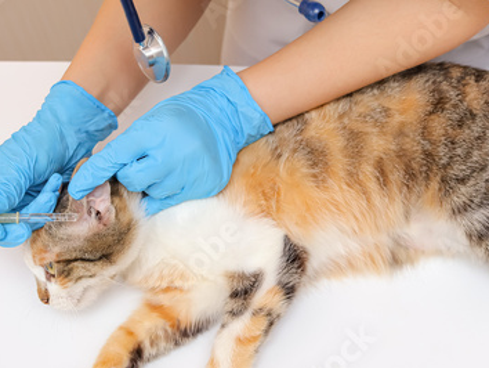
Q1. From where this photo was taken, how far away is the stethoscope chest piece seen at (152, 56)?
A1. Its depth is about 0.666 metres.

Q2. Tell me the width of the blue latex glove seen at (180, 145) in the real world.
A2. Just about 0.088 metres.

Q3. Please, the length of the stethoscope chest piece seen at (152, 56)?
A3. close to 0.044 metres

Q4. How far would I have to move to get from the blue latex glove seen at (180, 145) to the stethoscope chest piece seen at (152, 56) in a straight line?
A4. Looks like 0.105 metres.

